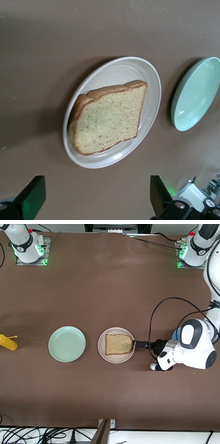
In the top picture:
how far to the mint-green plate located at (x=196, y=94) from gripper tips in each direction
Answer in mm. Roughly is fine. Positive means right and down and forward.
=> (246, -82, 325)
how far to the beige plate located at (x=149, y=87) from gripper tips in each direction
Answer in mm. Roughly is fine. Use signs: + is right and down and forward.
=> (84, -92, 173)
